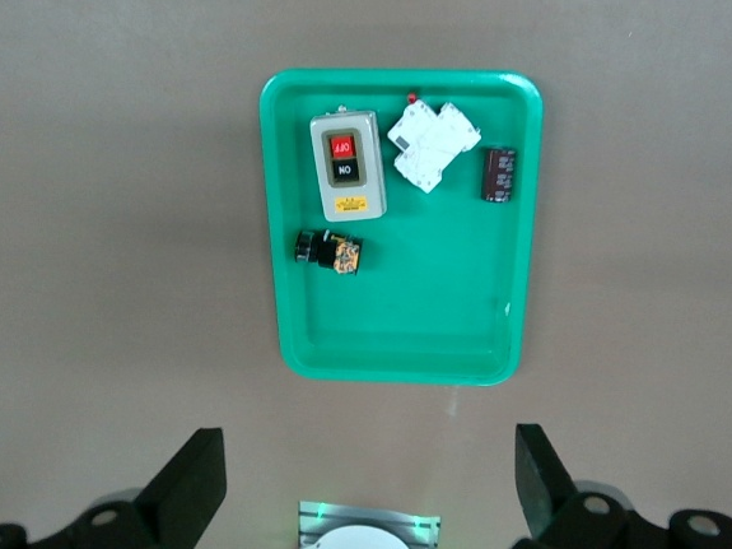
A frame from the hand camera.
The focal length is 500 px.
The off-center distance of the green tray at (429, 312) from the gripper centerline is 1.5 inches to the right.
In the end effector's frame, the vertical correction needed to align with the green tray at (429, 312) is 1.7 inches down.
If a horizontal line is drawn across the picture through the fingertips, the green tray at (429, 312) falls above it.
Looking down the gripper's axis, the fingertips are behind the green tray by 15.2 inches.
